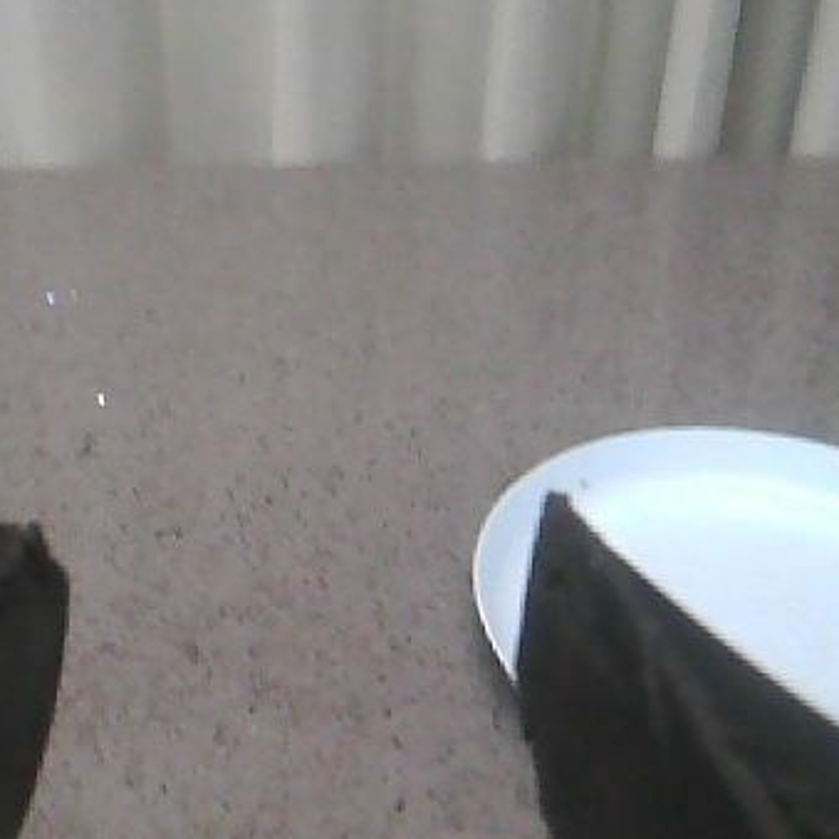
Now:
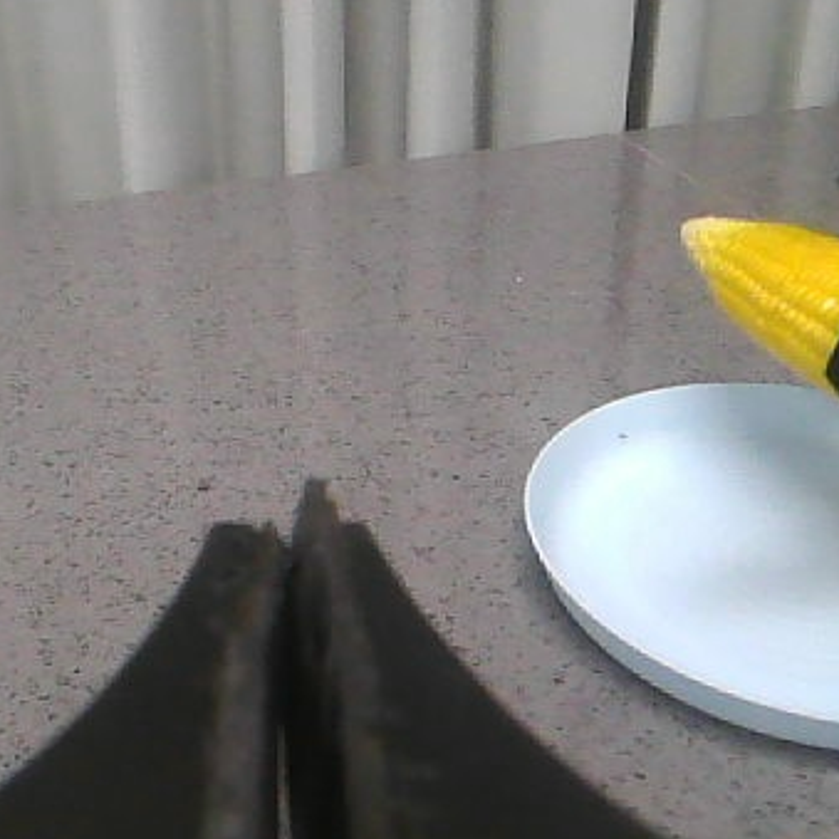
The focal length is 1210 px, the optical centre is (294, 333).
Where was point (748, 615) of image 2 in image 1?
out of view
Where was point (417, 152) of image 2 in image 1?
[801, 149]
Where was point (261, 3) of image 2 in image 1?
out of view
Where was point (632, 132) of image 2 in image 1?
out of view
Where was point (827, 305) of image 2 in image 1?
out of view
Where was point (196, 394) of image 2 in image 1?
[542, 380]
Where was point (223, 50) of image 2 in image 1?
[606, 22]
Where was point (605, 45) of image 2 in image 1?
out of view
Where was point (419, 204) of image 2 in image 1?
[797, 206]
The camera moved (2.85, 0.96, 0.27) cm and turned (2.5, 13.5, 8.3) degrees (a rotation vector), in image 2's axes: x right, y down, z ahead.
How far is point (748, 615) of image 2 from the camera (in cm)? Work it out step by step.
In image 1: out of view, so can't triangulate
Depth ~ 38.9 cm
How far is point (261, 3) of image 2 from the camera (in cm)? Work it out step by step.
In image 1: out of view, so can't triangulate
Depth ~ 75.4 cm
